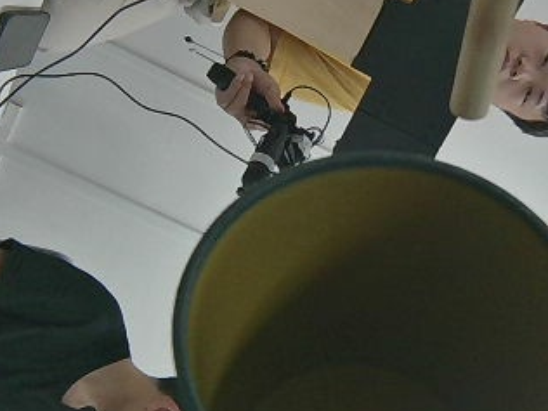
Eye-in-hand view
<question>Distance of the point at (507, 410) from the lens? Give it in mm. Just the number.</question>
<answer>165</answer>
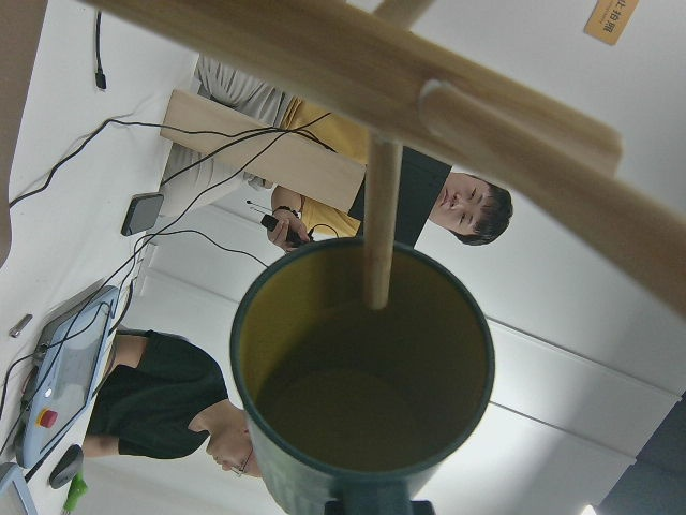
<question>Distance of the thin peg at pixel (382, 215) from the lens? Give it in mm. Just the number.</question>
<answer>146</answer>
